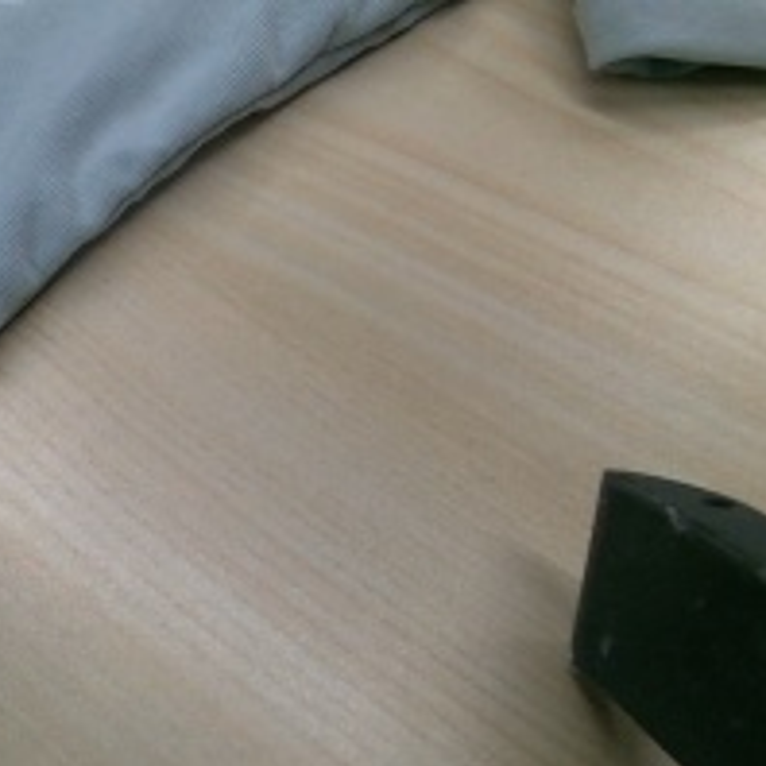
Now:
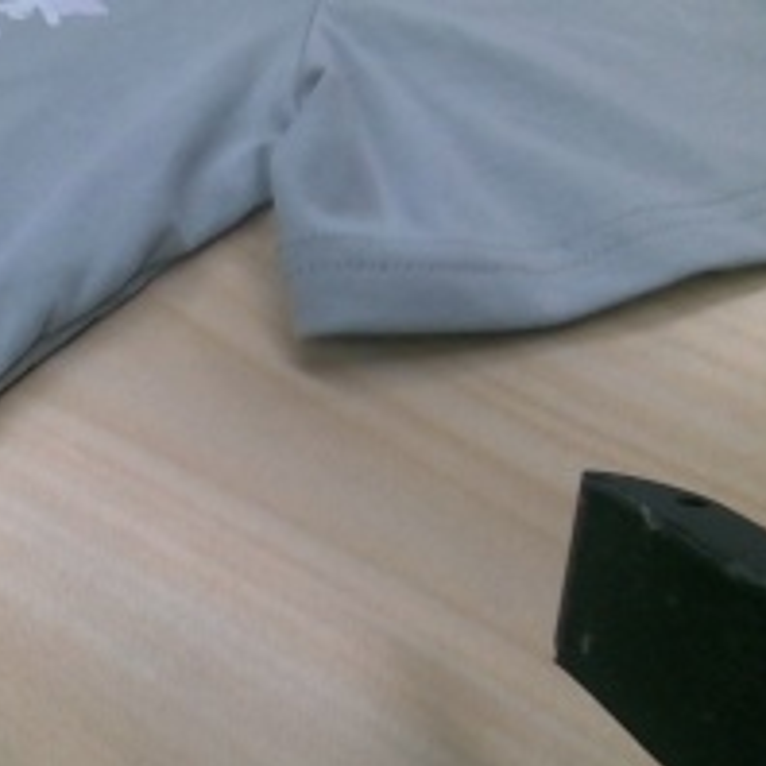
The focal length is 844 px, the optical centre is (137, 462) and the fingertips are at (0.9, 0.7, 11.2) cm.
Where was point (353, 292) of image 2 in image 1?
[666, 11]
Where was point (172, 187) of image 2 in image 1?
out of view
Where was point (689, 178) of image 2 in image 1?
out of view
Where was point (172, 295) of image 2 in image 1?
[442, 37]
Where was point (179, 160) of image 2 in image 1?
out of view
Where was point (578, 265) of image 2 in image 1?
out of view
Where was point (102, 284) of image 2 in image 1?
[381, 9]
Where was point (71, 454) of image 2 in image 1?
[356, 169]
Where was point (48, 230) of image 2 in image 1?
out of view
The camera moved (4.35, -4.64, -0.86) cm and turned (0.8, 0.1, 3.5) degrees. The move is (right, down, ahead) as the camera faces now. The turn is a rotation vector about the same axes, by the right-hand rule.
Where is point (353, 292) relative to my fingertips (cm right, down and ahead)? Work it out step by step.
Match in image 1: (666, 11)
Lens distortion: small
Without the rotation = (666, 11) rotated by (-0.8, -0.1, -3.5) degrees = (632, -5)
Disparity in y = -5 - 292 = -297 px
Pixels from centre = -5 - 462 = -467 px
Depth = (focal length * move down - pixels from centre * move ahead) / disparity = (844 * (-4.64) - (-467) * (-0.86)) / (-297) = (-3916.16 - 401.62) / (-297) = -4317.78 / (-297) = 14.5 cm
Right of the camera = (x - centre x) * depth / focal length = (353 - 137) * 14.5 / 844 = 3.7 cm
Down from the camera = (y - centre y) * depth / focal length = (292 - 462) * 14.5 / 844 = -2.9 cm
From the fingertips = (right, down, depth) - fingertips = (3.7, -2.9, 14.5) - (0.9, 0.7, 11.2) = (2.8, -3.6, 3.3) cm
Would closing now pinch that exact spot? no
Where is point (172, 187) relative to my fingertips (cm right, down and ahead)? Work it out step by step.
Match in image 1: out of view, so can't triangulate
Depth ~ 16.0 cm
Right of the camera = (x - centre x) * depth / focal length = (172 - 137) * 16.0 / 844 = 0.7 cm
Down from the camera = (y - centre y) * depth / focal length = (187 - 462) * 16.0 / 844 = -5.2 cm
From the fingertips = (right, down, depth) - fingertips = (0.7, -5.2, 16.0) - (0.9, 0.7, 11.2) = (-0.2, -5.9, 4.8) cm
Would closing now pinch that exact spot? no
